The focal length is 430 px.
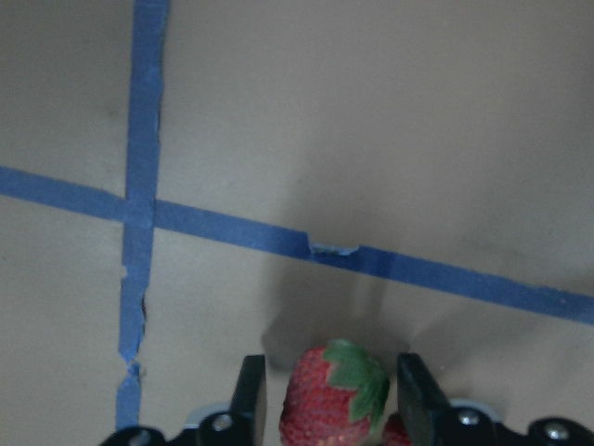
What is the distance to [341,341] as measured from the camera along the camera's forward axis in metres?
0.144

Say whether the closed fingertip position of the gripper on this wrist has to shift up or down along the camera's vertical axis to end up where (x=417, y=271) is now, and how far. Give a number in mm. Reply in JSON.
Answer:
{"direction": "up", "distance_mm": 43}

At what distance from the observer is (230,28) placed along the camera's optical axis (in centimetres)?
11.3

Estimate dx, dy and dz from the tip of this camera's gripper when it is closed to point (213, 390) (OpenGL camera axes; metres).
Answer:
(-0.045, -0.006, -0.005)

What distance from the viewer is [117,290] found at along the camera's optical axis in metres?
0.150

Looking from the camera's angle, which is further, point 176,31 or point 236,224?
point 236,224

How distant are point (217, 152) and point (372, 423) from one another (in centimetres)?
9.5

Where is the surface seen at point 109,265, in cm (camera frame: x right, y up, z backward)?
(-6.4, -1.4, -14.6)

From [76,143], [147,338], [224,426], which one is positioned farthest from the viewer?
[147,338]

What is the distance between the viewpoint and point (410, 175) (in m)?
0.125

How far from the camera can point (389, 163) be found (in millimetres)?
124

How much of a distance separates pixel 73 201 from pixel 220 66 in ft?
0.213

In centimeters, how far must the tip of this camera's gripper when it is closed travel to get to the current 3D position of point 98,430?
10.2

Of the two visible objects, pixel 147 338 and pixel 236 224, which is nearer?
pixel 236 224

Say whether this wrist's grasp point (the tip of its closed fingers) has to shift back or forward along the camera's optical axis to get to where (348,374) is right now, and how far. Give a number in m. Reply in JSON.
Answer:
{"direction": "back", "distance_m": 0.027}

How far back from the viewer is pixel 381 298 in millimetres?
142

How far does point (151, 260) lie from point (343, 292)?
0.212 feet

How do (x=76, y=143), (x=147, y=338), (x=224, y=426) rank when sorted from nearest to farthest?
(x=224, y=426)
(x=76, y=143)
(x=147, y=338)

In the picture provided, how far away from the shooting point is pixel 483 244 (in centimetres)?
13.1

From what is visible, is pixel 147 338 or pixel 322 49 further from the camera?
pixel 147 338

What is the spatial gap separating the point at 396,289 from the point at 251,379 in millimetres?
55

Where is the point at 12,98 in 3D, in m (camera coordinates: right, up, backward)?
(-0.084, 0.037, -0.125)

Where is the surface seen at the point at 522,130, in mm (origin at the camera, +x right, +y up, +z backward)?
(61, 26, -117)

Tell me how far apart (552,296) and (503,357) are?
2.7 centimetres

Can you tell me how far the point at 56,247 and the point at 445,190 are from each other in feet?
0.417

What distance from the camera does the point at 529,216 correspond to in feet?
0.414

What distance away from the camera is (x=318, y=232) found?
0.134 metres
